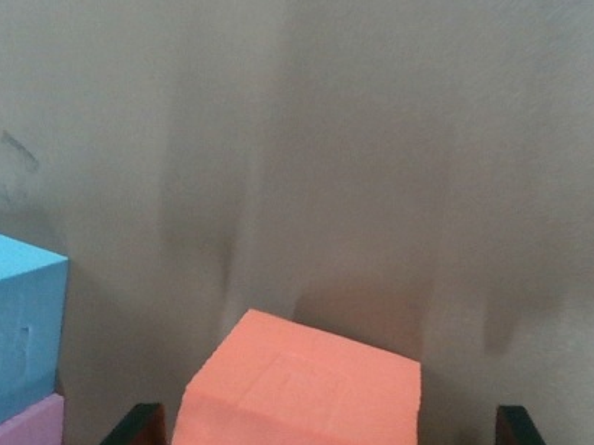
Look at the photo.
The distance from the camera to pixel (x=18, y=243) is 24.0 centimetres.
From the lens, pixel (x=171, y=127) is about 20.9 centimetres away.
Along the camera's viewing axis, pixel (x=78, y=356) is 24.1 centimetres out.
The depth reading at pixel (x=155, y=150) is 21.3 centimetres.
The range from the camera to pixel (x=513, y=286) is 17.5 centimetres.
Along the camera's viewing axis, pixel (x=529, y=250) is 17.1 centimetres out.
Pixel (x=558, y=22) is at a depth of 15.8 centimetres.
